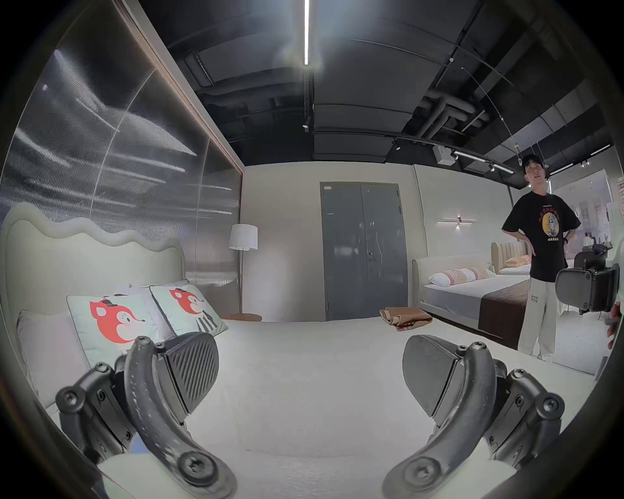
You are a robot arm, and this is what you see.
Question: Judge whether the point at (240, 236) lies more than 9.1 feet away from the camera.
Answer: no

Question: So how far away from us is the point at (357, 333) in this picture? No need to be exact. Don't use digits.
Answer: three feet

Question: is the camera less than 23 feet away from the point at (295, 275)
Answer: yes

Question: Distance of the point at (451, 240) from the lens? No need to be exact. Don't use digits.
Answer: ten feet

